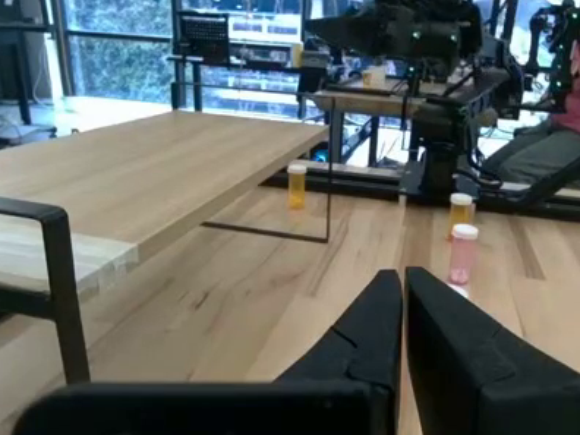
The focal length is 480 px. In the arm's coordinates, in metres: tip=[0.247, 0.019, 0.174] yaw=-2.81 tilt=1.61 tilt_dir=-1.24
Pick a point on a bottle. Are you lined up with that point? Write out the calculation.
Bottle: at (457, 261)
Where the gripper would land, going straight down: below the picture
Offset right in the picture: about 0.113 m
Offset up in the picture: about 0.379 m
Picture right, in the arm's axes = (cos(yaw), sin(yaw)) = (cos(-2.81), sin(-2.81)) = (-0.946, -0.326)
Picture up, in the arm's axes = (-sin(yaw), cos(yaw)) = (0.326, -0.946)
Move = offset right * picture right + offset up * picture up = 0.113 * (-0.946, -0.326) + 0.379 * (0.326, -0.946) = (0.017, -0.395) m
Goal = tip + move = (0.247, 0.019) + (0.017, -0.395) = (0.264, -0.376) m
Length of the move = sqrt(0.017^2 + (-0.395)^2) = 0.395 m
Lined up (within 0.02 m)? 0.395 >= 0.02, so no
